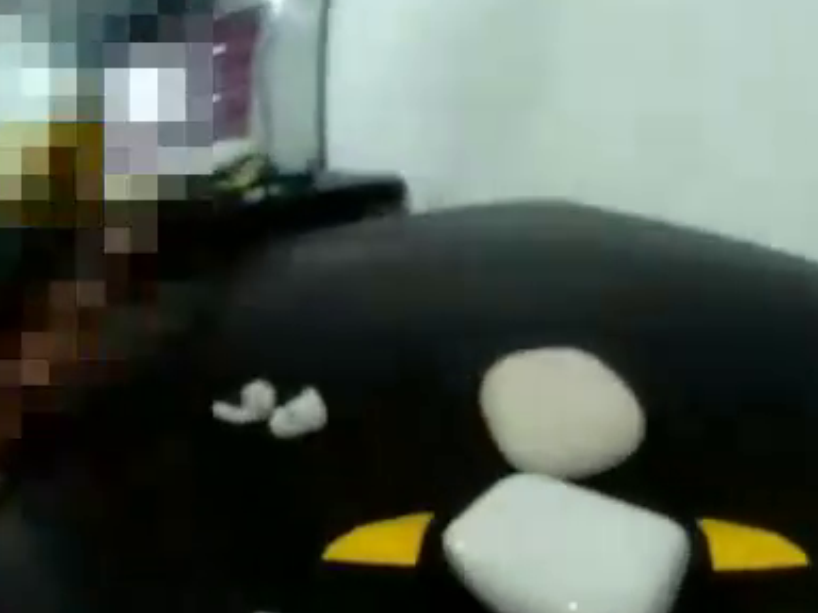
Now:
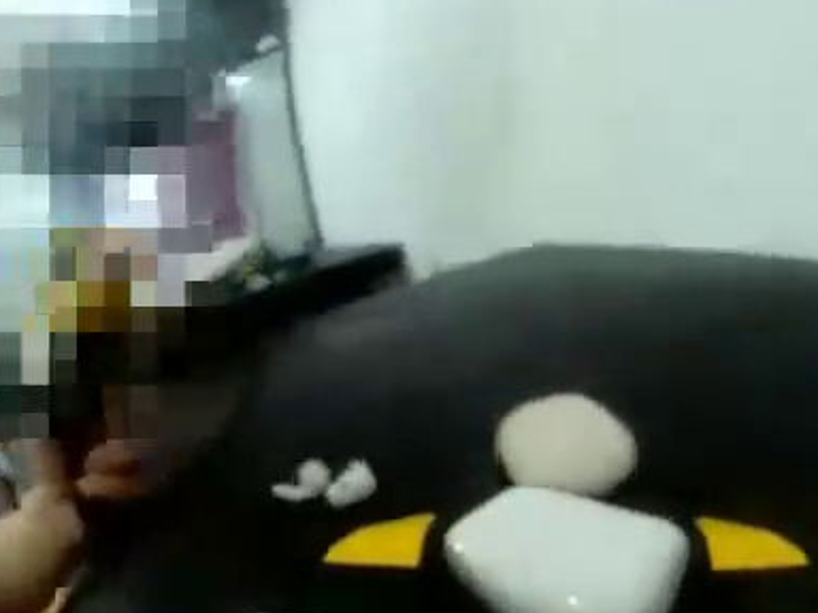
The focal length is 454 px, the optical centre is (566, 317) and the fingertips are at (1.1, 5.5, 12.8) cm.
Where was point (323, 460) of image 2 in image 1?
[270, 381]
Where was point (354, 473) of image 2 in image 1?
[304, 401]
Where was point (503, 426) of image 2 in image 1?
[490, 378]
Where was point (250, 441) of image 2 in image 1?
[208, 360]
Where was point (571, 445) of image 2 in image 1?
[569, 414]
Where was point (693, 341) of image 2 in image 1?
[702, 321]
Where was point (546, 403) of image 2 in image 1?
[540, 358]
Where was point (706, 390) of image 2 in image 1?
[716, 373]
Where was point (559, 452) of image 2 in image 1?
[554, 419]
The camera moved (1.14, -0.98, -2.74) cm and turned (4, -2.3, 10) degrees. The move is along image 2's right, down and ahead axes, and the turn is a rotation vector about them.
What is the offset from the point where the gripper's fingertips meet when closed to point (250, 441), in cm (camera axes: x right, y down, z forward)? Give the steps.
In image 1: (208, 360)
Lens distortion: too large to triangulate
Estimated depth: about 25.1 cm
Right of the camera: about -22.0 cm
Down from the camera: about 8.6 cm
From the fingertips = (right, down, depth) - fingertips = (-22.0, 8.6, 25.1) - (1.1, 5.5, 12.8) = (-23.1, 3.1, 12.3) cm
Between the fingers? no
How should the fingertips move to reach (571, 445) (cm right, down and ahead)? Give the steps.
In image 1: (569, 414)
Lens distortion: small
With the camera's turn undone = (569, 414) rotated by (-4, 2.3, -10) degrees = (607, 444)
Parallax in x = 607 - 571 = 36 px
Pixels from centre = 607 - 566 = 41 px
Depth = (focal length * move right - pixels from centre * move ahead) / parallax = (454 * 1.14 - 41 * (-2.74)) / 36 = (517.56 - (-112.34)) / 36 = 629.9 / 36 = 17.5 cm
Right of the camera: about 0.2 cm
Down from the camera: about 5.1 cm
From the fingertips = (right, down, depth) - fingertips = (0.2, 5.1, 17.5) - (1.1, 5.5, 12.8) = (-0.9, -0.4, 4.7) cm
Between the fingers? no
